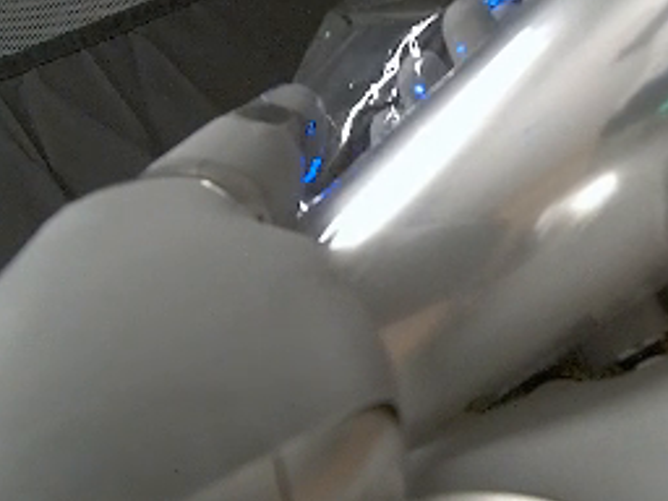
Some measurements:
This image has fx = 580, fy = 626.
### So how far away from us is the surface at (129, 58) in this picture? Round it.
75 centimetres

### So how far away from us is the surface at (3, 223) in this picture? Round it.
64 centimetres

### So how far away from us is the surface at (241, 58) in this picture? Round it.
73 centimetres

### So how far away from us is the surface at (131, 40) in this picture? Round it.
76 centimetres

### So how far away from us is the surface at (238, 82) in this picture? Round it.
71 centimetres

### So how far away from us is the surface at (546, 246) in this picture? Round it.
7 centimetres

